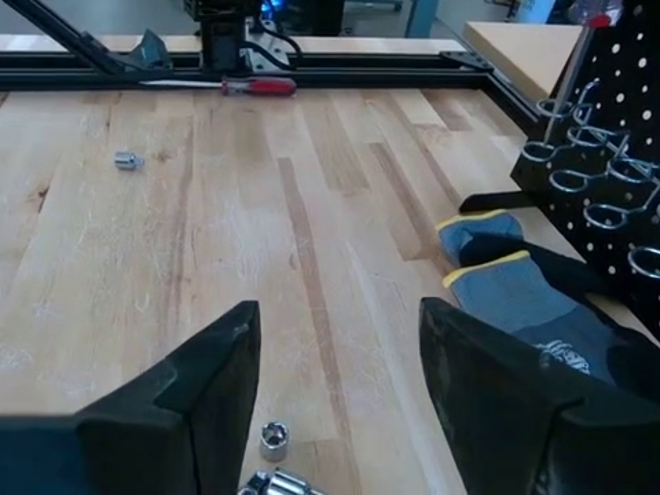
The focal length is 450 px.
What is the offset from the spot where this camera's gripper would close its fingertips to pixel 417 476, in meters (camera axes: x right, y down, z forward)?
(0.048, 0.114, 0.152)

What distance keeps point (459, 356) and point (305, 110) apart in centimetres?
51.0

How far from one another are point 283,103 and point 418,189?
216 millimetres

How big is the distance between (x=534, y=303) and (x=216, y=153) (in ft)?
1.086

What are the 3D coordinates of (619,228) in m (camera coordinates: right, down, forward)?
(0.208, -0.013, 0.337)

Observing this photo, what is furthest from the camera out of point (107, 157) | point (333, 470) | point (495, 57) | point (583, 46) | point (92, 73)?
point (495, 57)

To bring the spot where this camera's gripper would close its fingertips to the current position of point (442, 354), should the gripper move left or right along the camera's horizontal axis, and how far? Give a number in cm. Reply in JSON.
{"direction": "right", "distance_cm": 2.1}

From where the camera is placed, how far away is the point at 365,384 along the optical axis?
29.9 centimetres

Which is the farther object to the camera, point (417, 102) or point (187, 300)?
point (417, 102)

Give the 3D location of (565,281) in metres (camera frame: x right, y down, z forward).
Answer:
(0.181, 0.026, 0.358)

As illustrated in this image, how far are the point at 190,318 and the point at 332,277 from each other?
11.5 cm

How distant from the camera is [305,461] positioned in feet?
0.849

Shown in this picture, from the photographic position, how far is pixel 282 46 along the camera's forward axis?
0.608 meters

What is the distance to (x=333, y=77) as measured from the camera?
1.975ft

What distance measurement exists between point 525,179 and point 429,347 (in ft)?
1.287

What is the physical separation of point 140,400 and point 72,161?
0.452 m

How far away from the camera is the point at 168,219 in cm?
38.8

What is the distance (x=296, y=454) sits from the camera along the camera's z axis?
0.260 meters

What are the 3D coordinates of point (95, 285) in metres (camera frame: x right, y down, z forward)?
(-0.179, 0.029, 0.326)

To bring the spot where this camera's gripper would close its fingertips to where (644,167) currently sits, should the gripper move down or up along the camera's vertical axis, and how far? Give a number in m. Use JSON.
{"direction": "up", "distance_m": 0.073}

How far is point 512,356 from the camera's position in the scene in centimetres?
7.8

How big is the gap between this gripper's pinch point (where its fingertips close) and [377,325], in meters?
0.231

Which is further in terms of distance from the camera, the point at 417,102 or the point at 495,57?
the point at 495,57

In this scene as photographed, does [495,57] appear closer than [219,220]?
No

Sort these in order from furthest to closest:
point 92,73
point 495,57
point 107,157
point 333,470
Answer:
point 495,57
point 92,73
point 107,157
point 333,470

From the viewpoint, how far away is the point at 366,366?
1.013 ft

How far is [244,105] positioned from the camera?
1.799 ft
